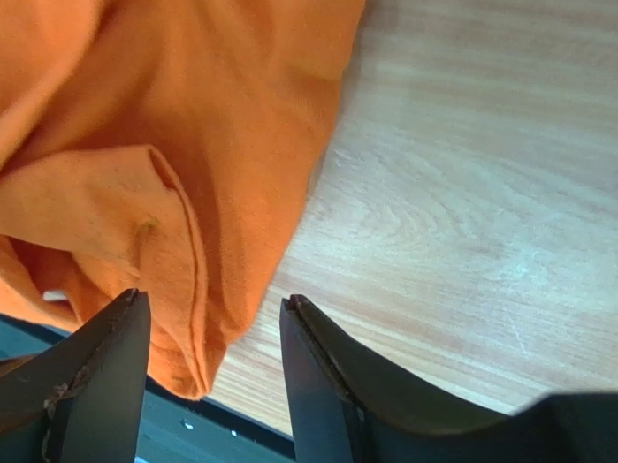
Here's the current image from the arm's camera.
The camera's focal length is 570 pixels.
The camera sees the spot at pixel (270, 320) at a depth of 23.5 cm.
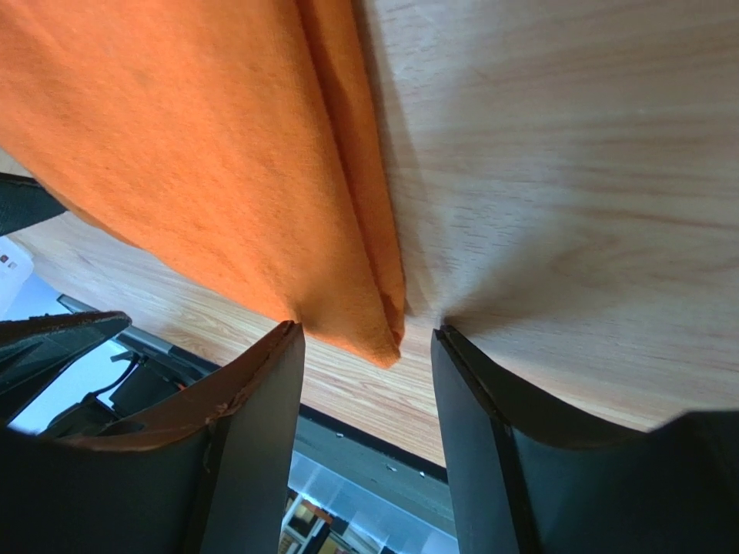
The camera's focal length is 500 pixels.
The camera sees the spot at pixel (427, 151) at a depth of 9.8 cm.
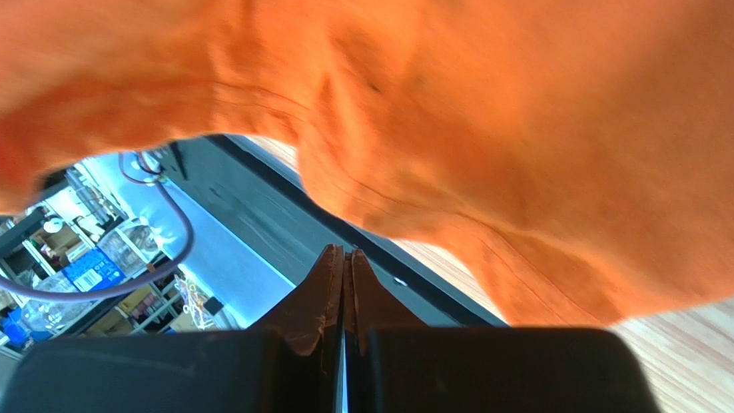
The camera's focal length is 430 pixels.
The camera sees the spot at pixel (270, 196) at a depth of 27.2 cm.
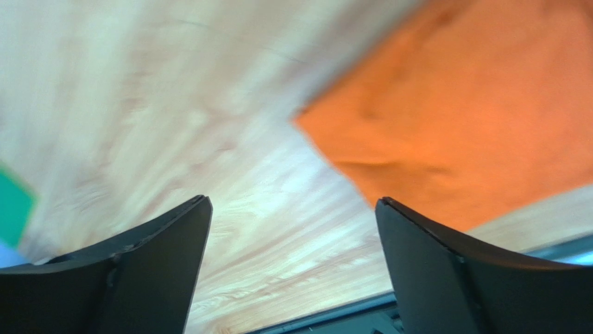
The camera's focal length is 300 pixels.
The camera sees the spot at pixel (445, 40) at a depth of 20.8 cm.
